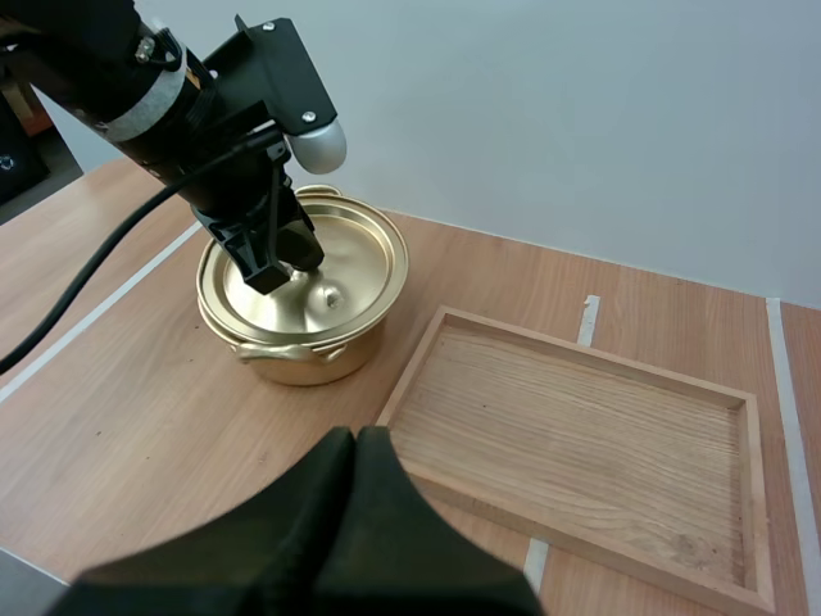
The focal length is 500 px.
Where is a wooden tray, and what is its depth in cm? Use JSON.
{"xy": [584, 429], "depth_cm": 38.1}
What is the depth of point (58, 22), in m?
0.196
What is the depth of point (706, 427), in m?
0.379
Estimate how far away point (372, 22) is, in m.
0.452
